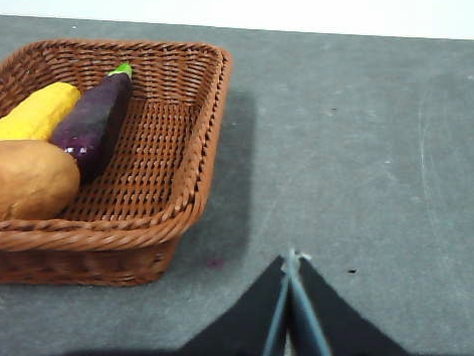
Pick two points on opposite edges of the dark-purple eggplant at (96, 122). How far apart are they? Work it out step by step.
Physical size ≈ 4.1 cm
Endpoints: (75, 106), (117, 139)
Size in pixels = √((117 − 75)² + (139 − 106)²) = 53 px
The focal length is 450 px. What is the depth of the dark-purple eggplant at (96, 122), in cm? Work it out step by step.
Depth = focal length × physical size / size in pixels = 450 × 4.1 / 53 = 34.8 cm
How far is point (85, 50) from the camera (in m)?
0.429
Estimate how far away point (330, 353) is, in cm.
7.9
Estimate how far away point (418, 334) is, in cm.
25.5
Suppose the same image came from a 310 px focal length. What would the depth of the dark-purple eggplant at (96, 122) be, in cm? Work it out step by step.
Depth = focal length × physical size / size in pixels = 310 × 4.1 / 53 = 24.0 cm
